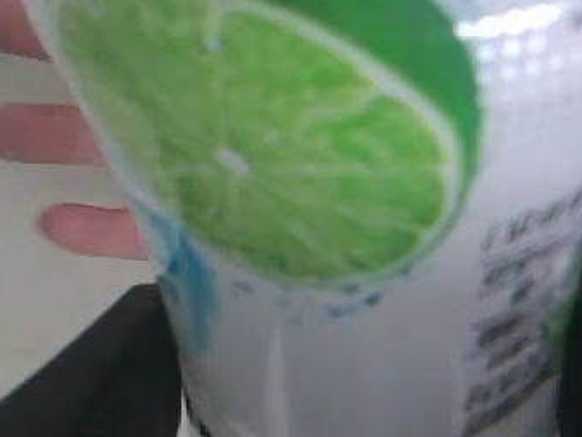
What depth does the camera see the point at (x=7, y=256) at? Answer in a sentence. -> The point at (x=7, y=256) is at a depth of 331mm.
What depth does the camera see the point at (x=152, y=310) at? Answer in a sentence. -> The point at (x=152, y=310) is at a depth of 110mm.
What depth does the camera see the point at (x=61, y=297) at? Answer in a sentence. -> The point at (x=61, y=297) is at a depth of 334mm.
